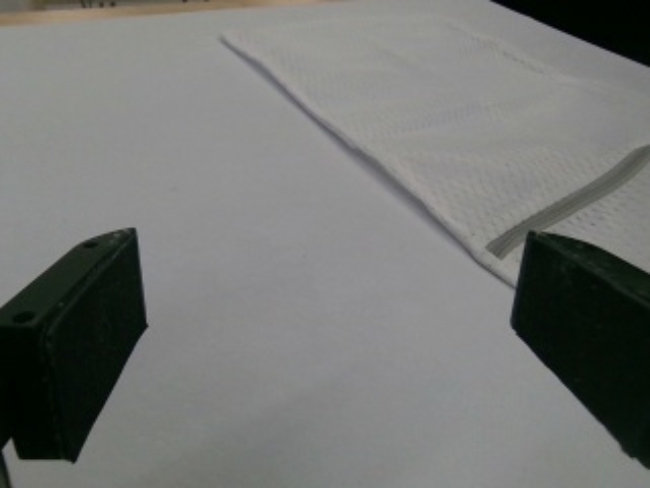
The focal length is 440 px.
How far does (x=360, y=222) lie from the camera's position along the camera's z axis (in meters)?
0.250

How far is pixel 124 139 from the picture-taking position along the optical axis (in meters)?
0.268

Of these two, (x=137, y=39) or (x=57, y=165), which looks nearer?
(x=57, y=165)

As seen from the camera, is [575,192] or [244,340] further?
[575,192]

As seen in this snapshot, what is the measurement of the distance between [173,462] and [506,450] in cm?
12.2

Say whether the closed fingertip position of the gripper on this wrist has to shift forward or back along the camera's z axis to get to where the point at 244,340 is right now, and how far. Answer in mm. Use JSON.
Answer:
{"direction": "forward", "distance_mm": 70}

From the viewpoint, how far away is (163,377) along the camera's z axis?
0.165 meters

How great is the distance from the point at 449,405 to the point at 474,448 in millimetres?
17

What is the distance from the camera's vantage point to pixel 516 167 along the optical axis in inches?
12.50

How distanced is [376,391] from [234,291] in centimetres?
7.6

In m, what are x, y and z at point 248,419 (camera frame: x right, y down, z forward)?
(-0.028, 0.065, 0.160)

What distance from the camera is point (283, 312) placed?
0.648 ft

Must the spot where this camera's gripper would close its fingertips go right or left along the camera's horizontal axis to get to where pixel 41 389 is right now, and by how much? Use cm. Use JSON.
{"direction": "left", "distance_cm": 4.0}

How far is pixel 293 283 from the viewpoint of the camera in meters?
0.210

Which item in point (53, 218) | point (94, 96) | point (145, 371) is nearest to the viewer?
point (145, 371)

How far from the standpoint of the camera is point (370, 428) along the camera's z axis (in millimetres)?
167

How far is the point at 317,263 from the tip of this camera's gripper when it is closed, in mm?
108

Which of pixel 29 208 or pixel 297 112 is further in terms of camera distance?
pixel 297 112

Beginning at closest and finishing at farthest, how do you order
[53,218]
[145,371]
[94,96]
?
[145,371], [53,218], [94,96]

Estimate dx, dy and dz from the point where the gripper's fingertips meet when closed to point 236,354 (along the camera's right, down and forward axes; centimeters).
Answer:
(-3.5, 3.8, 6.4)

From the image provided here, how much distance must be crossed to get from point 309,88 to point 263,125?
6.9cm

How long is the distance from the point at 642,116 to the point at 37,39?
528 mm

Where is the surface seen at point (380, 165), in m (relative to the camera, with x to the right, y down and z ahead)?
(0.036, -0.051, 0.291)

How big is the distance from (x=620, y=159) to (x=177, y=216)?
0.326m

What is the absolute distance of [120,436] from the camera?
0.484ft

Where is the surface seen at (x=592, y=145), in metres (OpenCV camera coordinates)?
(0.207, -0.077, 0.361)

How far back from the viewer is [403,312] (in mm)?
210
